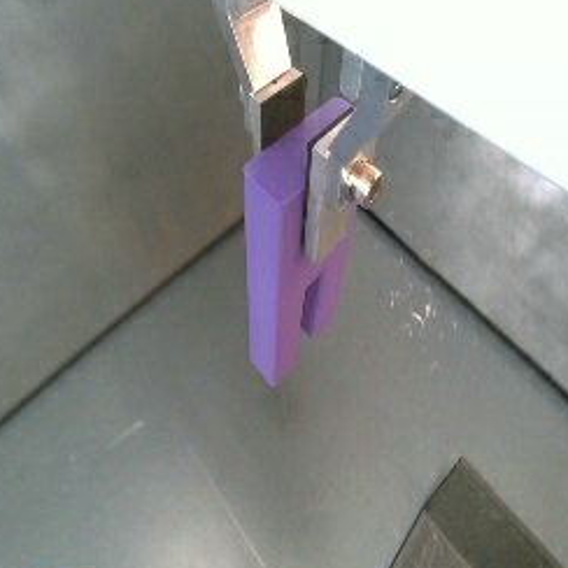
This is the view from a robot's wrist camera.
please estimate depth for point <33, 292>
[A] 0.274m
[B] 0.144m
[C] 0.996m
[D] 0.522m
A
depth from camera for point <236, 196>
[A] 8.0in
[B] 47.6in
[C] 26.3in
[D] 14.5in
D
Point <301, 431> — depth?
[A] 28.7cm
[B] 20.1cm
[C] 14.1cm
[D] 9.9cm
A
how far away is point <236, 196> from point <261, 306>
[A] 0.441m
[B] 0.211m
B
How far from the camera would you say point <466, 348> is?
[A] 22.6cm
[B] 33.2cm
B
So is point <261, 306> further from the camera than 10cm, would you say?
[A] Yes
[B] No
A
